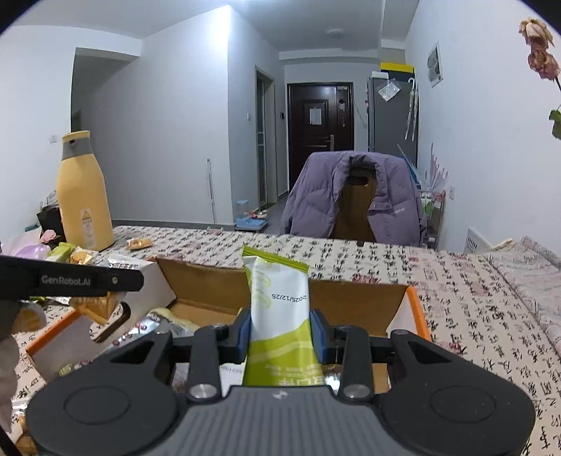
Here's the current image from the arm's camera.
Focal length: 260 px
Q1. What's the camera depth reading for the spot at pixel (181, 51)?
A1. 2148 mm.

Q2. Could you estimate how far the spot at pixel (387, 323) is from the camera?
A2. 269 mm.

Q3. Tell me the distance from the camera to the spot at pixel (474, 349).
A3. 231 mm.

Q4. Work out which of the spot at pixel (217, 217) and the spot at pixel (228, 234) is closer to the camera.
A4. The spot at pixel (228, 234).

